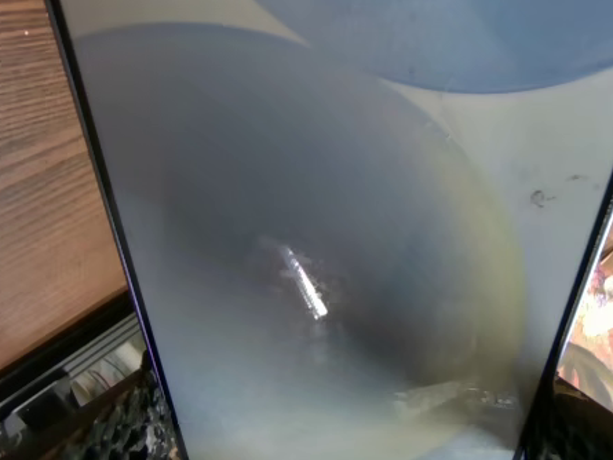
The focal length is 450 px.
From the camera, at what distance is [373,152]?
62 mm

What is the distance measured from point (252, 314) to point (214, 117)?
0.03m

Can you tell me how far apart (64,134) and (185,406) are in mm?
159

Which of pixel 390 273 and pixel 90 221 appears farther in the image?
pixel 90 221

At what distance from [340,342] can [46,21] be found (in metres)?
0.15

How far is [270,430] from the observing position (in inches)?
3.52

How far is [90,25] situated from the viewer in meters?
0.06

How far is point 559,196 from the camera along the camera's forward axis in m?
0.06

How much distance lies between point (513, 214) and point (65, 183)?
0.22m

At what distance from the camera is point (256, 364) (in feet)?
0.27

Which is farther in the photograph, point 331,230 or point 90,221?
point 90,221

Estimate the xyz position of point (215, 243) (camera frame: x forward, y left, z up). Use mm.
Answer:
(71, 14, -2)

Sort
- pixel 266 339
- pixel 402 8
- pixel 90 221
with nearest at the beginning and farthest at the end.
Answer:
pixel 402 8 → pixel 266 339 → pixel 90 221

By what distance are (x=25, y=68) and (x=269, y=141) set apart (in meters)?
0.14

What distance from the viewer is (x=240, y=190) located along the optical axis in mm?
67

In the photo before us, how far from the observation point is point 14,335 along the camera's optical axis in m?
0.30

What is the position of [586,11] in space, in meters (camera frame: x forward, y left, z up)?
(0.050, -0.034, 0.026)

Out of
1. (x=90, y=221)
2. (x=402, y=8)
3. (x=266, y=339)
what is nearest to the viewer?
(x=402, y=8)

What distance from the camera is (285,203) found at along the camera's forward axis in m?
0.07

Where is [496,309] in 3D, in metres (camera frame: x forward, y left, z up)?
(0.068, -0.030, -0.012)

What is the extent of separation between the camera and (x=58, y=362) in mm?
341

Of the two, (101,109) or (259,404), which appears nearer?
(101,109)

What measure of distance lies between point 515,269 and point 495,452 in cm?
4.2
